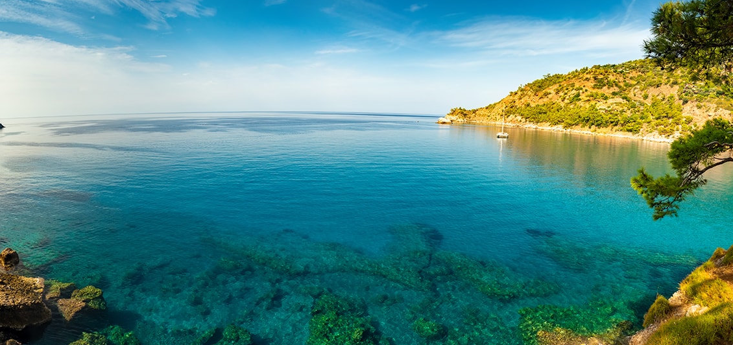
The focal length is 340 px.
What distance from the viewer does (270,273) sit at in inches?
960

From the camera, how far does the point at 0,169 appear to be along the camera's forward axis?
54.0 meters

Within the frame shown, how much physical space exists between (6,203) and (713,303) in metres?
61.1

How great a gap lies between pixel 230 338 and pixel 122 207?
29.1 metres

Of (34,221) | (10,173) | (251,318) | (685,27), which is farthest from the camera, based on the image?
(10,173)

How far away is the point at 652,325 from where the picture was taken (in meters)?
19.1

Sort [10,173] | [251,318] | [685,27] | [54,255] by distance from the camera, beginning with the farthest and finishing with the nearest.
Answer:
[10,173] → [54,255] → [251,318] → [685,27]

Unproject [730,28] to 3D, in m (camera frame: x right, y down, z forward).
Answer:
(13.41, -5.40, 14.93)

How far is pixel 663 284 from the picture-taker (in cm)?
2657

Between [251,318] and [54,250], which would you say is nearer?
[251,318]

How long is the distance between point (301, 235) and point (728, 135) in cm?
2886

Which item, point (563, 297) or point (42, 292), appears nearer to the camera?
point (42, 292)

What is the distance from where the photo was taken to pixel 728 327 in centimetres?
1330

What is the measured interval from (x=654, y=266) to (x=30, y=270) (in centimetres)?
4658

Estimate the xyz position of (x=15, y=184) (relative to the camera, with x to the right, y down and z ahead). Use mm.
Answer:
(-53117, 1809, 44031)

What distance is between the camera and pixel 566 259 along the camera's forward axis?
30.2m

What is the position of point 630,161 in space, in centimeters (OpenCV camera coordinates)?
(5645, -248, 8385)

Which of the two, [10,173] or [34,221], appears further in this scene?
[10,173]

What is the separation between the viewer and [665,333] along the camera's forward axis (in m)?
14.9

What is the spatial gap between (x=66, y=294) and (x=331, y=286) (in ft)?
54.8

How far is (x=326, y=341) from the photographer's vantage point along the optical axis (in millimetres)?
17747

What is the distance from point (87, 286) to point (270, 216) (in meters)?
19.0

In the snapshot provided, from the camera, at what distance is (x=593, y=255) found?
31.4 meters
